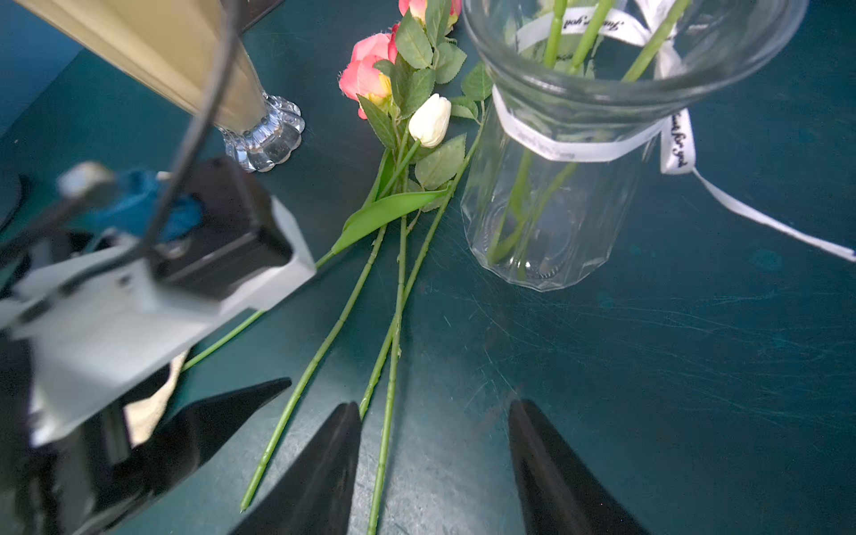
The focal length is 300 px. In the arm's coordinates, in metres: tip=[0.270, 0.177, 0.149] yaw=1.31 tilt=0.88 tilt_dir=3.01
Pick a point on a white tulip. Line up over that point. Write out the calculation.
White tulip: at (429, 121)
Going straight down, the gripper lands at: (458, 407)
Gap right in the image ≈ -0.016 m
Gap up in the image ≈ 0.222 m
Image right, in the arm's axes = (cos(yaw), sin(yaw)) = (cos(1.31), sin(1.31)) = (0.258, 0.966)
Image up, in the arm's axes = (-sin(yaw), cos(yaw)) = (-0.966, 0.258)
Move = gap right × image right + gap up × image up = -0.016 × (0.258, 0.966) + 0.222 × (-0.966, 0.258) = (-0.219, 0.042) m
Goal = tip + move = (0.270, 0.177) + (-0.219, 0.042) = (0.051, 0.219) m
Length of the move = √((-0.219)² + 0.042²) = 0.223 m
Lined up before moving (within 0.02 m)? 0.223 ≥ 0.02, so no
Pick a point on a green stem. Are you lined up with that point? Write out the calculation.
Green stem: at (441, 210)
Going straight down, the gripper lands at: (458, 407)
Gap right in the image ≈ -0.010 m
Gap up in the image ≈ 0.155 m
Image right, in the arm's axes = (cos(yaw), sin(yaw)) = (cos(1.31), sin(1.31)) = (0.258, 0.966)
Image up, in the arm's axes = (-sin(yaw), cos(yaw)) = (-0.966, 0.258)
Move = gap right × image right + gap up × image up = -0.010 × (0.258, 0.966) + 0.155 × (-0.966, 0.258) = (-0.152, 0.030) m
Goal = tip + move = (0.270, 0.177) + (-0.152, 0.030) = (0.118, 0.207) m
Length of the move = √((-0.152)² + 0.030²) = 0.155 m
Lined up (within 0.02 m)? 0.155 ≥ 0.02, so no
